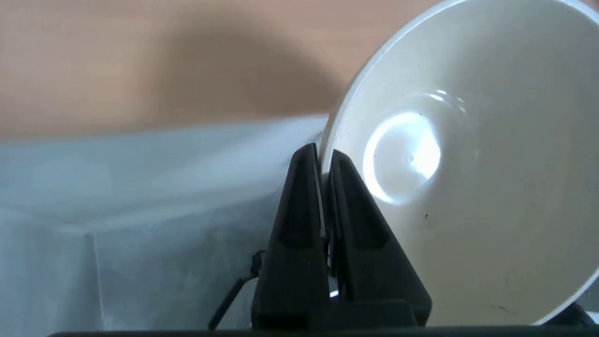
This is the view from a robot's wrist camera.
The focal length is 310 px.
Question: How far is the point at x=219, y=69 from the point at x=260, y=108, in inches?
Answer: approximately 1.5 in

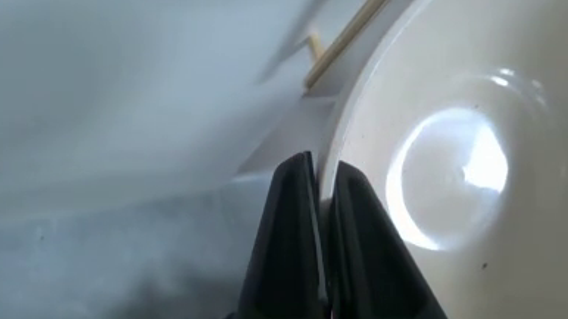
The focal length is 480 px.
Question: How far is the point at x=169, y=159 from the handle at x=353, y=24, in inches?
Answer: approximately 14.1 in

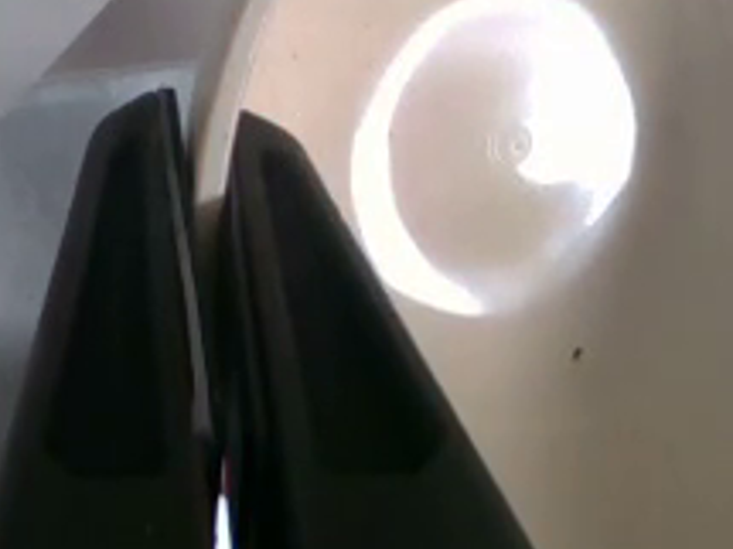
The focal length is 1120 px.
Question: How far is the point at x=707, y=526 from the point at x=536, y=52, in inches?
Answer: approximately 3.1 in

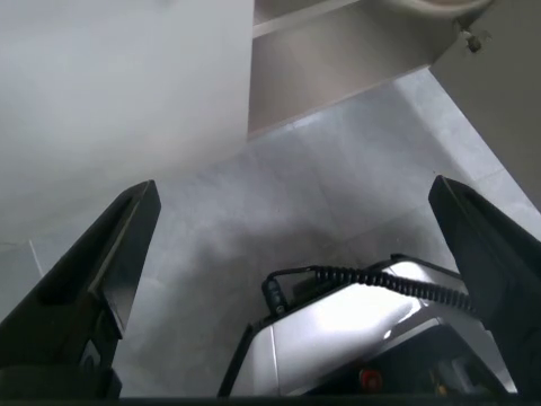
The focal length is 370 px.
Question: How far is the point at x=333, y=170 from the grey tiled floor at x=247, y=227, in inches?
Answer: approximately 8.5 in

